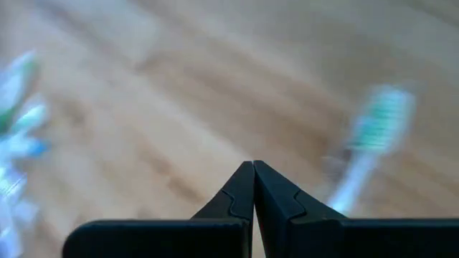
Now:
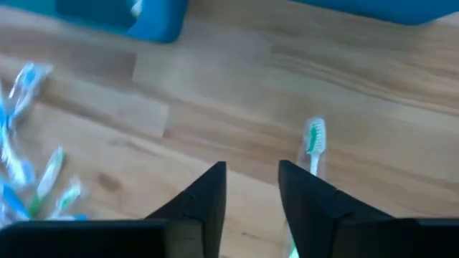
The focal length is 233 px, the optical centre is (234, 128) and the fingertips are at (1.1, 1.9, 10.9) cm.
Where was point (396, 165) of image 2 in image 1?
out of view
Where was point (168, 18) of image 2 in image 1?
out of view
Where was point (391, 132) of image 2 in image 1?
out of view
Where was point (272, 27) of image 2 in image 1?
out of view
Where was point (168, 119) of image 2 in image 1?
[156, 43]
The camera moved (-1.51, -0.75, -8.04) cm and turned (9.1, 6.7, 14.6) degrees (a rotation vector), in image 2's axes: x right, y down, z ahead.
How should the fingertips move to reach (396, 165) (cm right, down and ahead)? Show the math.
Match in image 1: out of view, so can't triangulate
Depth by eye ≈ 18.4 cm
Right of the camera ≈ 13.0 cm
Down from the camera ≈ 2.9 cm
Offset = (right, down, depth) − fingertips = (13.0, 2.9, 18.4) − (1.1, 1.9, 10.9) = (11.9, 1.0, 7.5) cm
Would closing now pinch that exact spot? no
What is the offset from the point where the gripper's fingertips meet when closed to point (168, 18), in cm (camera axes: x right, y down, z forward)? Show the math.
Match in image 1: out of view, so can't triangulate
Depth by eye ≈ 19.3 cm
Right of the camera = (x − centre x) × depth / focal length = (168 − 234) × 19.3 / 233 = -5.5 cm
Down from the camera = (y − centre y) × depth / focal length = (18 − 128) × 19.3 / 233 = -9.1 cm
Offset = (right, down, depth) − fingertips = (-5.5, -9.1, 19.3) − (1.1, 1.9, 10.9) = (-6.6, -11.0, 8.4) cm
Would closing now pinch that exact spot? no
